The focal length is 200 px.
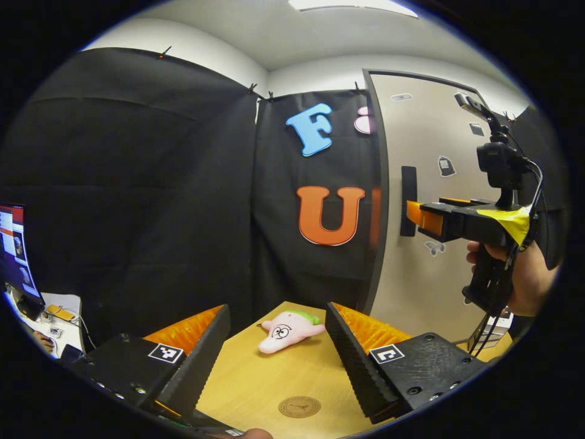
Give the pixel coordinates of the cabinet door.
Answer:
(432,201)

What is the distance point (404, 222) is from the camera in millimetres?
311

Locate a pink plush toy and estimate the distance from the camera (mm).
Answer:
(289,324), 519 mm

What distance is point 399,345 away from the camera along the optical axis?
0.217 feet

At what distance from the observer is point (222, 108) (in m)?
0.791

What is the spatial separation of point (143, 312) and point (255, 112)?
1.296m

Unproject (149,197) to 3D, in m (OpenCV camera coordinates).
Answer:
(-0.541, -0.099, 0.593)

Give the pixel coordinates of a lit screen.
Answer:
(9, 241)

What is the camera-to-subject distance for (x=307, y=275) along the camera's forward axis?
902 mm

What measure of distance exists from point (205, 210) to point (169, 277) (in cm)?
36.6

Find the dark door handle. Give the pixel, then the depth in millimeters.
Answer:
[409, 183], 307 millimeters

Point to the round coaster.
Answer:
(298, 406)

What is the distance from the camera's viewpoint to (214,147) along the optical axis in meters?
0.791

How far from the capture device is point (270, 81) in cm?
109.3

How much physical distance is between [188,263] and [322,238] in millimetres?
608

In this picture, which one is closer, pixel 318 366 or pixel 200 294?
pixel 318 366

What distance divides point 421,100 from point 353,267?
76.9 cm

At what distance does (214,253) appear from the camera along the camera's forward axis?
2.665 feet

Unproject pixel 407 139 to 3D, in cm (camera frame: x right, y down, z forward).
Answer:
(24.2, -18.9, 32.6)

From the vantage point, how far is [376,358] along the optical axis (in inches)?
2.34

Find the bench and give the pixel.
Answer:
(243, 385)

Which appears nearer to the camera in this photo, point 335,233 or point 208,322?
point 208,322
